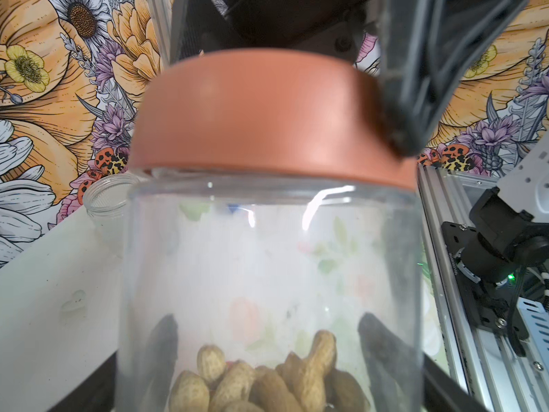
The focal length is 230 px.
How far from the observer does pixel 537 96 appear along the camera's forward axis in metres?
0.50

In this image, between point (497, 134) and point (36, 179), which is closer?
point (36, 179)

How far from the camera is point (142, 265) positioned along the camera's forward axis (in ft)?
0.19

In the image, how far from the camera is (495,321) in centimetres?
34.0

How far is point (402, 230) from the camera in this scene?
0.225 feet

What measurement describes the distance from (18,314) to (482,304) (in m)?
0.70

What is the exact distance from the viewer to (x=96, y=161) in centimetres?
52.5

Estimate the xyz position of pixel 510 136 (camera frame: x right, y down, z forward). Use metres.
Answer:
(0.554, -0.153, 0.549)

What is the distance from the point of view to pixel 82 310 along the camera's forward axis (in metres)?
0.35

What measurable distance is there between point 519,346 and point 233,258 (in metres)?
0.46

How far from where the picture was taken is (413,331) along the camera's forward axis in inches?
2.78

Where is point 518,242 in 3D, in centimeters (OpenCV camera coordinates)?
(31.7, 4.4, 30.8)

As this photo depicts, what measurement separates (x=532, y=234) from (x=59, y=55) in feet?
2.58

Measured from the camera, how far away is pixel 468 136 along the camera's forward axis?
565 mm

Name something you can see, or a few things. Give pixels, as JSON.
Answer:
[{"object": "brown lid", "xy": [268, 118]}, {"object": "clear jar", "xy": [268, 257]}, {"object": "empty open jar", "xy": [108, 199]}]

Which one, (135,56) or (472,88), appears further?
(135,56)

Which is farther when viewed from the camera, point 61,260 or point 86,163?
point 86,163

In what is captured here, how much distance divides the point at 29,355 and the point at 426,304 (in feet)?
1.84
